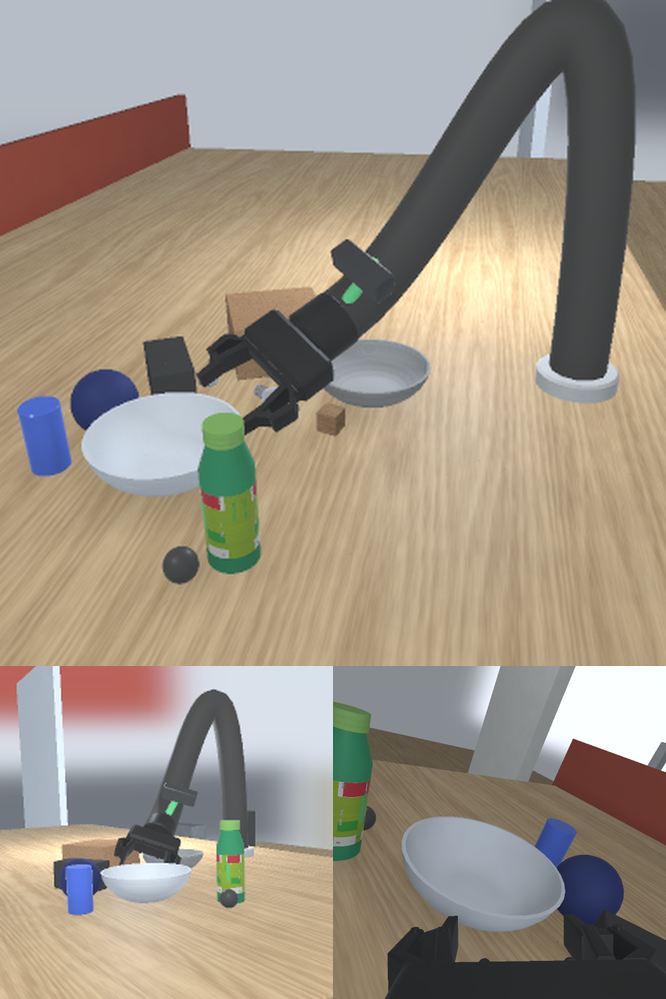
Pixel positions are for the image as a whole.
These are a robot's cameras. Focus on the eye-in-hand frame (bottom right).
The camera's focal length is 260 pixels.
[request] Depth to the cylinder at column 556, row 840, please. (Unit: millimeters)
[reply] 293 mm
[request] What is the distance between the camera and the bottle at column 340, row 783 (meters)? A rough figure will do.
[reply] 0.19 m
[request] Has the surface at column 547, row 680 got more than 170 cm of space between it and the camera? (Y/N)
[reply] N
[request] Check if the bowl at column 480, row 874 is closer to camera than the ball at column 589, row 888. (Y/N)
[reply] N
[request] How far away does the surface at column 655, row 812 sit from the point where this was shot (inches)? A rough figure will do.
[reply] 28 in
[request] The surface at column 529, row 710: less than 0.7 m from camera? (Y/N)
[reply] N
